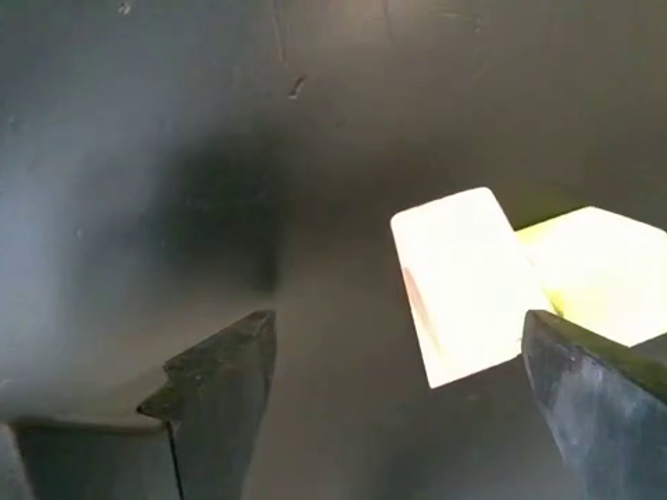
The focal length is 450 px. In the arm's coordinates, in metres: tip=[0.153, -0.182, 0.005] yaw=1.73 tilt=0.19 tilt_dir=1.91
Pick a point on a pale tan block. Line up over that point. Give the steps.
Pale tan block: pixel (464, 284)
Where the gripper would land: (391, 306)
Gap right in the picture ≈ 0.012 m
Gap up in the picture ≈ 0.014 m
Picture right, in the arm's axes = (cos(yaw), sin(yaw)) = (cos(1.73), sin(1.73)) = (-0.159, 0.987)
Picture up, in the arm's axes = (-sin(yaw), cos(yaw)) = (-0.987, -0.159)
Move = gap right * picture right + gap up * picture up = 0.012 * (-0.159, 0.987) + 0.014 * (-0.987, -0.159) = (-0.016, 0.010) m
Target = tip + move = (0.153, -0.182) + (-0.016, 0.010) = (0.137, -0.172) m
Distance to move = sqrt((-0.016)^2 + 0.010^2) = 0.019 m
Lined up before moving (within 0.02 m)? 0.019 < 0.02, so yes
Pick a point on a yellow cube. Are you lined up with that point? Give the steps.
Yellow cube: pixel (606, 271)
Where the gripper would land: (391, 306)
Gap right in the picture ≈ 0.046 m
Gap up in the picture ≈ 0.016 m
Picture right, in the arm's axes = (cos(yaw), sin(yaw)) = (cos(1.73), sin(1.73)) = (-0.159, 0.987)
Picture up, in the arm's axes = (-sin(yaw), cos(yaw)) = (-0.987, -0.159)
Move = gap right * picture right + gap up * picture up = 0.046 * (-0.159, 0.987) + 0.016 * (-0.987, -0.159) = (-0.023, 0.043) m
Target = tip + move = (0.153, -0.182) + (-0.023, 0.043) = (0.130, -0.139) m
Distance to move = sqrt((-0.023)^2 + 0.043^2) = 0.049 m
Lined up (within 0.02 m)? 0.049 >= 0.02, so no
